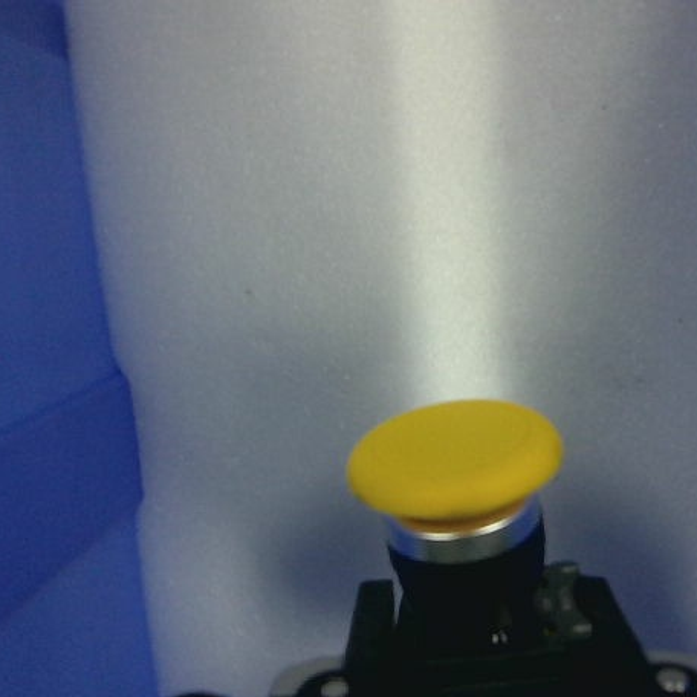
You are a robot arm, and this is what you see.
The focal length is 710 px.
How far is the yellow button from the end of the gripper fingers?
A: 10 cm B: 5 cm C: 20 cm
=> B
